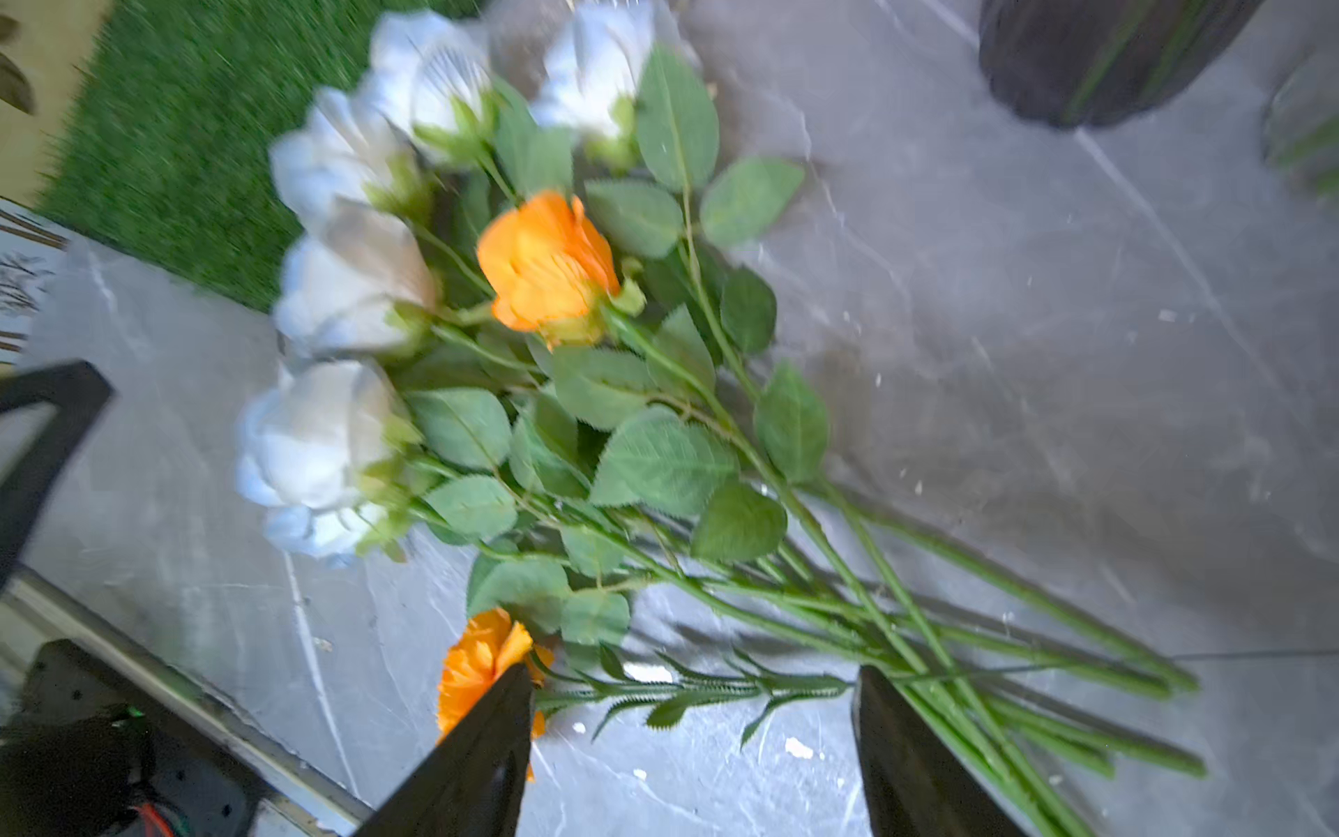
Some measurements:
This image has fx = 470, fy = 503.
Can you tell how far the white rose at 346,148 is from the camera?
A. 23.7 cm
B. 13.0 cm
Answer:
A. 23.7 cm
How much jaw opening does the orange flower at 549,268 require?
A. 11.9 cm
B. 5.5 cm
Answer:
B. 5.5 cm
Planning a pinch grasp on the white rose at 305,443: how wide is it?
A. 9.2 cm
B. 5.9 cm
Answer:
B. 5.9 cm
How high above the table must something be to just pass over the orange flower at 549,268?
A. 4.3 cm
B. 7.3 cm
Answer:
B. 7.3 cm
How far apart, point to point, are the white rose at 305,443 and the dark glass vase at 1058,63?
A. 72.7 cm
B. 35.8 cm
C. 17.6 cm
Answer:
B. 35.8 cm
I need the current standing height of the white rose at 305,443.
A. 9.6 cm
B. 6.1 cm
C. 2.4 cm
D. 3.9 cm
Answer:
A. 9.6 cm
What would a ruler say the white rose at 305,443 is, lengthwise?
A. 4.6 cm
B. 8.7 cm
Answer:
B. 8.7 cm
